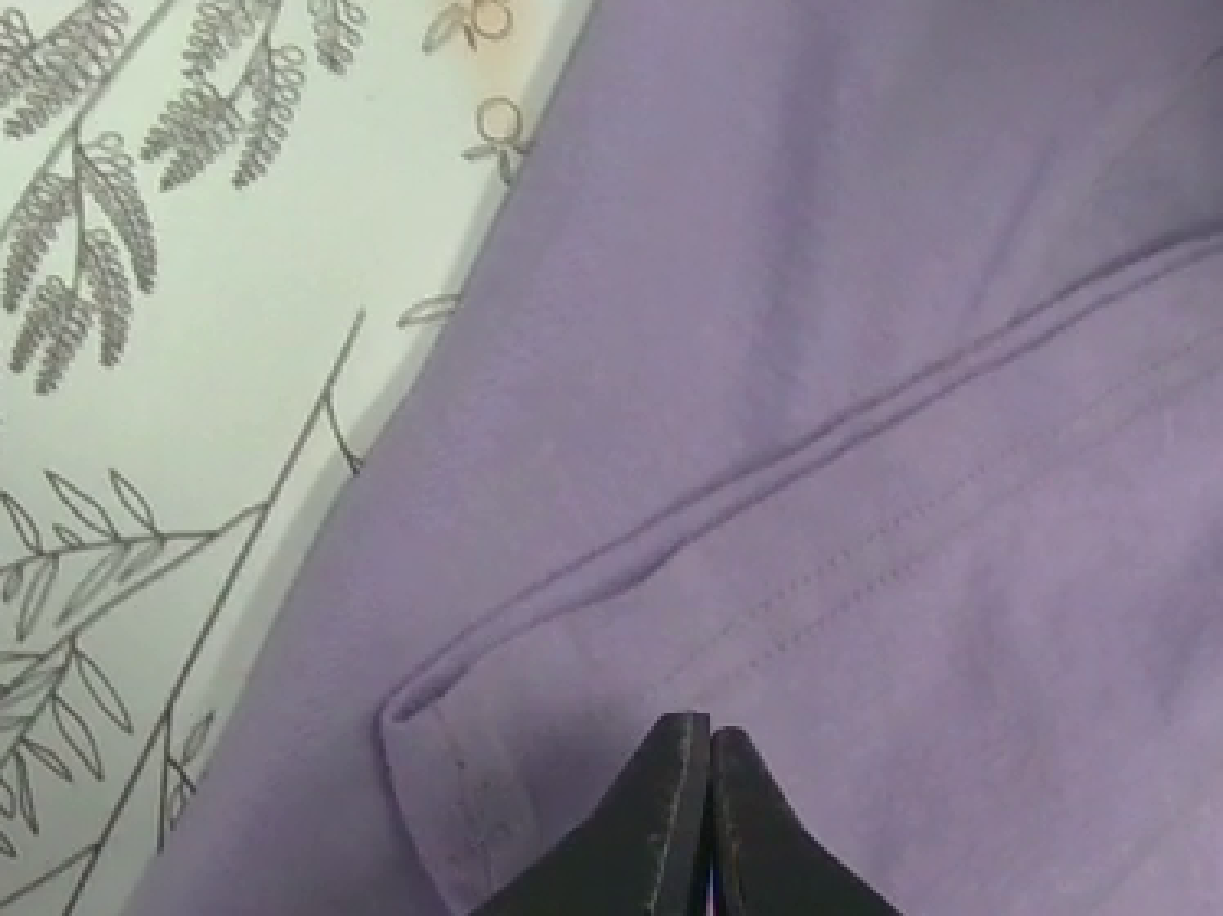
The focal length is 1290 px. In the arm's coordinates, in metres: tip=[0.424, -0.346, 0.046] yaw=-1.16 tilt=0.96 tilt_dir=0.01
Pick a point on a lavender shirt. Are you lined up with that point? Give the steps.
Lavender shirt: pixel (930, 394)
Going straight down, the gripper lands at: (613, 725)
Error right in the picture ≈ 0.048 m
Error up in the picture ≈ 0.047 m
Picture right, in the arm's axes = (cos(yaw), sin(yaw)) = (cos(-1.16), sin(-1.16)) = (0.399, -0.917)
Picture up, in the arm's axes = (-sin(yaw), cos(yaw)) = (0.917, 0.399)
Move = error right × picture right + error up × picture up = 0.048 × (0.399, -0.917) + 0.047 × (0.917, 0.399) = (0.062, -0.025) m
Goal = tip + move = (0.424, -0.346) + (0.062, -0.025) = (0.486, -0.371) m
Length of the move = √(0.062² + (-0.025)²) = 0.067 m
Lined up (within 0.02 m)? 0.067 ≥ 0.02, so no
